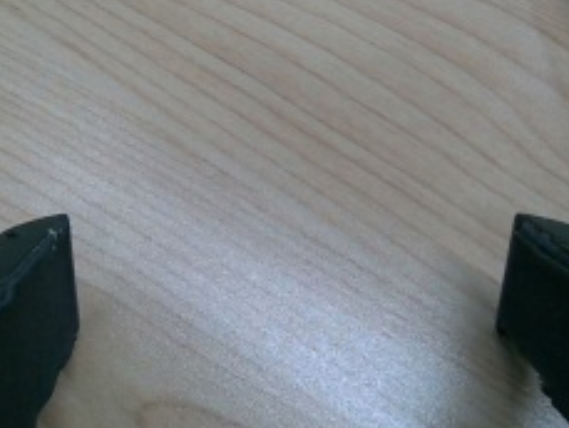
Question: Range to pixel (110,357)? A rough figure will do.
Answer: 99 millimetres

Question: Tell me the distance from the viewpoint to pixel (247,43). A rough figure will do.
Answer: 138 millimetres

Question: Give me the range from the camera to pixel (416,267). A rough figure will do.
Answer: 111 millimetres

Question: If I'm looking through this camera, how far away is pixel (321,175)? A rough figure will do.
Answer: 120 millimetres

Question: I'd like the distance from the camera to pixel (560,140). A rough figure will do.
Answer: 129 millimetres

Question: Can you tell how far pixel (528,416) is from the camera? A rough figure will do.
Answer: 99 millimetres

